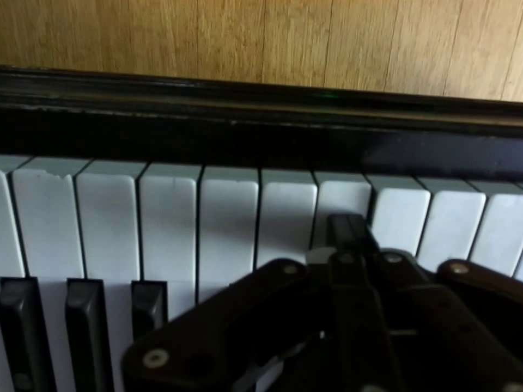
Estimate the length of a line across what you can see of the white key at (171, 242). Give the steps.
Actual size ~ 2.2 cm
Endpoints: (142, 241), (196, 243)
Size in pixels = sqrt((196 - 142)**2 + (243 - 241)**2) = 54 px
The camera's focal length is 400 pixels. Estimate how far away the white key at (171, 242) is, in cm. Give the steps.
Depth = focal length * actual size / size in pixels = 400 * 2.2 / 54 = 16.3 cm
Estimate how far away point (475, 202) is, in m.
0.17
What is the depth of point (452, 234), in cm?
17.1
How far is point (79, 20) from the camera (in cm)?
80.4
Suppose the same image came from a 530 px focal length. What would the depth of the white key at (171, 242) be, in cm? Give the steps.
Depth = focal length * actual size / size in pixels = 530 * 2.2 / 54 = 21.6 cm
